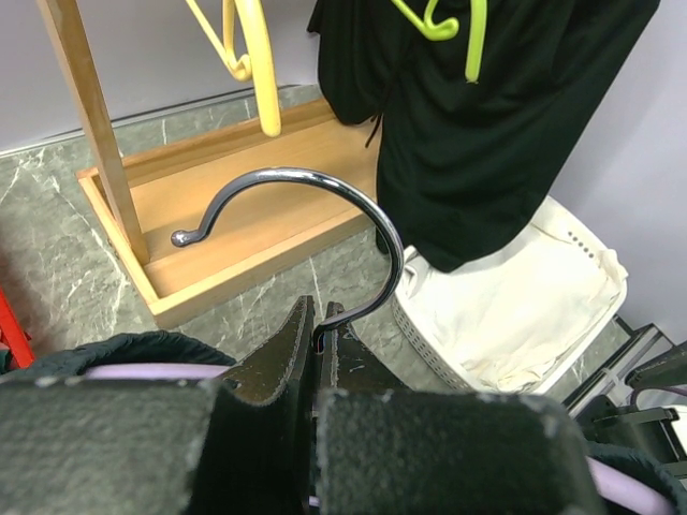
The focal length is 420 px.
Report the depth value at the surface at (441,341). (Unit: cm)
Roughly 52.8 centimetres from the viewpoint.

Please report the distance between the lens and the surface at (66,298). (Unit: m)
It's 0.508 metres away.

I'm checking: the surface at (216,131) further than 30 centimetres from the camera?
yes

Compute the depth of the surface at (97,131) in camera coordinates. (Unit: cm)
Its depth is about 35.8 centimetres.

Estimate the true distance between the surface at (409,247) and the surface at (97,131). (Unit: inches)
Just about 14.6 inches.

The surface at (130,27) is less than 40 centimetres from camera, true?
no

